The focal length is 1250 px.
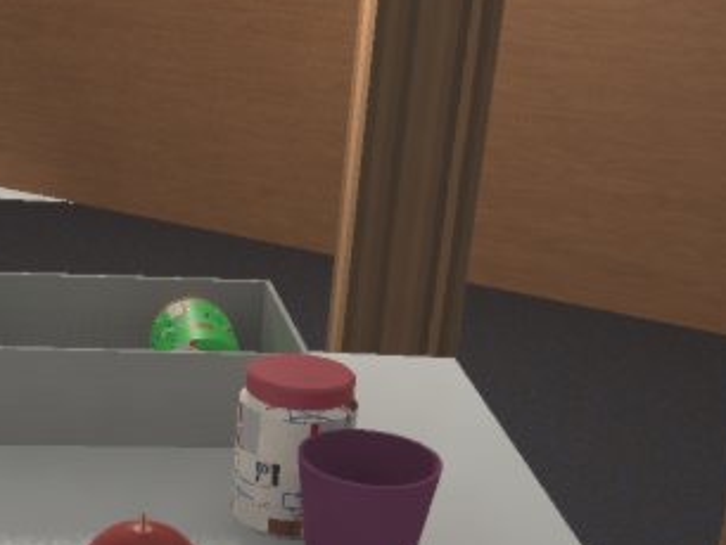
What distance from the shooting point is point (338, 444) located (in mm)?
766

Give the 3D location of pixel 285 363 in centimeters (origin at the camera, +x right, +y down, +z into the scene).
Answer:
(-5.0, 5.9, 80.5)

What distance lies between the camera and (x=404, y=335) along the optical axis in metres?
2.387

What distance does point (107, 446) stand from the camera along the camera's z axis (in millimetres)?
903

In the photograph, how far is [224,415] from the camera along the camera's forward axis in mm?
918

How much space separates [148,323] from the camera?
108.8 cm

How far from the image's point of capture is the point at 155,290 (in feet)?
3.548

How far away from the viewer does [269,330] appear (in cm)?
107.4

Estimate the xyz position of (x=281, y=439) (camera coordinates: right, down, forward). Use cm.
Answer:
(-5.0, 10.3, 76.8)

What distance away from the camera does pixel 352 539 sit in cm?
70.6

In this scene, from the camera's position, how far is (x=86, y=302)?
1.071 meters

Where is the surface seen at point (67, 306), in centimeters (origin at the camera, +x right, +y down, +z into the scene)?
(-25.6, 2.9, 106.8)
